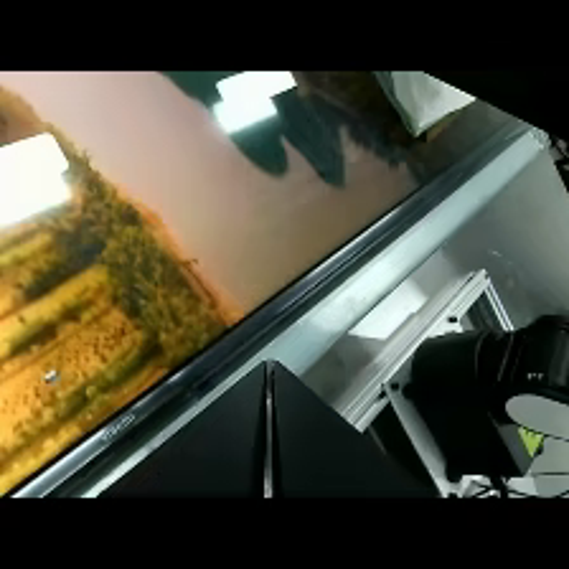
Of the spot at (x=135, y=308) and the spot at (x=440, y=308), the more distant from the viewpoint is the spot at (x=440, y=308).
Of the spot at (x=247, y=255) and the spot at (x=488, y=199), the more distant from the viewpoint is the spot at (x=488, y=199).
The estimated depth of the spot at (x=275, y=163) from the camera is 54cm.
